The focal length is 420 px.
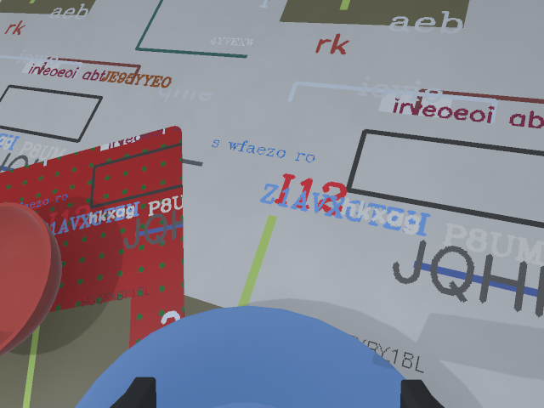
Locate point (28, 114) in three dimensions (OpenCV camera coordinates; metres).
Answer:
(-0.227, -0.084, 0.391)

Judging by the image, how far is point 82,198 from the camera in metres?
0.331

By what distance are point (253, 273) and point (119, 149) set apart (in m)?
0.161

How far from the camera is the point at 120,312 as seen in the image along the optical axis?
0.282 metres

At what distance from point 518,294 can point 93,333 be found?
10.24 inches

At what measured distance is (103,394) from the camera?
243mm

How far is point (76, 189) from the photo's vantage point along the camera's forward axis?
336mm

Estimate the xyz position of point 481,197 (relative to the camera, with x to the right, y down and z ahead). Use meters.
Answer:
(0.123, -0.004, 0.247)

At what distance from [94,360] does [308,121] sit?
0.216m

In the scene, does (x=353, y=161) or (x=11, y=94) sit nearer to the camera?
(x=353, y=161)

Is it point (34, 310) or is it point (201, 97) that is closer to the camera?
point (34, 310)

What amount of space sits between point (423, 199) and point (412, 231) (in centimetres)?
2.2

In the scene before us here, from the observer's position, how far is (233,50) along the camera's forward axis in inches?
13.81

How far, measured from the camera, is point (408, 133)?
27.7cm

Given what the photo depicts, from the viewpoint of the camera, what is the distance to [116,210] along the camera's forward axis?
0.317 meters

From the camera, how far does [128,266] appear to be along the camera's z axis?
0.966 ft

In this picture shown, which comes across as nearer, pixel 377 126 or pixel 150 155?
pixel 377 126
